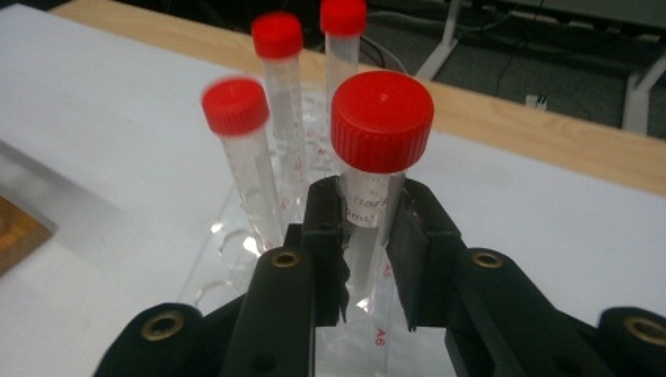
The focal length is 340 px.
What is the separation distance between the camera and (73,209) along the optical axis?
0.243m

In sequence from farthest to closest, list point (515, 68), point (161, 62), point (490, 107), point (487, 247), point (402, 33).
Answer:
point (402, 33), point (515, 68), point (161, 62), point (490, 107), point (487, 247)

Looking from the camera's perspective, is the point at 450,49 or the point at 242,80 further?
the point at 450,49

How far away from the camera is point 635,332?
0.054 meters

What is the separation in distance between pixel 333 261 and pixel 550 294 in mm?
185

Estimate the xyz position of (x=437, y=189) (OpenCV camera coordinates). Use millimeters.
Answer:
(77, 1, 250)

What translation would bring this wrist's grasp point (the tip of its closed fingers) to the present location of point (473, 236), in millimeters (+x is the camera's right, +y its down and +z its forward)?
(84, 25, 113)

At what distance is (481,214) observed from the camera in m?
0.235

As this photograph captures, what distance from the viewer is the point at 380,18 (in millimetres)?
1782

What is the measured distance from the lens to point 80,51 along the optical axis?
1.276ft

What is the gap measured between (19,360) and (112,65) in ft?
0.990

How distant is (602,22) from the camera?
5.178ft

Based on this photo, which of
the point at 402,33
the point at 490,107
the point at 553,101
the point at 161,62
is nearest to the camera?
the point at 490,107

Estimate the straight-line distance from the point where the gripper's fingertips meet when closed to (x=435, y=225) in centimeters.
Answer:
4.1

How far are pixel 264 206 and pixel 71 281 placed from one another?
15.3 cm

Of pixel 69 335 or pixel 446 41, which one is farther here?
pixel 446 41

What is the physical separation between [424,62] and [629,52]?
90.1cm

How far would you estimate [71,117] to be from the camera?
0.312 m

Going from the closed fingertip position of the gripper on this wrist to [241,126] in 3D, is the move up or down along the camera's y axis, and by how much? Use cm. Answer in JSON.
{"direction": "up", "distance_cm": 2.6}

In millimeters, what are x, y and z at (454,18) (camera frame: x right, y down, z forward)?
(510, -709, 1417)

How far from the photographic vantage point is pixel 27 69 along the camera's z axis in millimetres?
366

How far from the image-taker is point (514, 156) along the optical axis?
0.881ft

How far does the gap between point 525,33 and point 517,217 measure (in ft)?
5.867

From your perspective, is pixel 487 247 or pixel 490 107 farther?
pixel 490 107

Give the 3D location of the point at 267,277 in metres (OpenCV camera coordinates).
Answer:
(-0.012, 0.017, 0.065)

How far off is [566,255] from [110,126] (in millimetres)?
369

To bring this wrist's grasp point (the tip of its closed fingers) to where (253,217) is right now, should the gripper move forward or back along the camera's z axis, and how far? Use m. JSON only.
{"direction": "forward", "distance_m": 0.037}
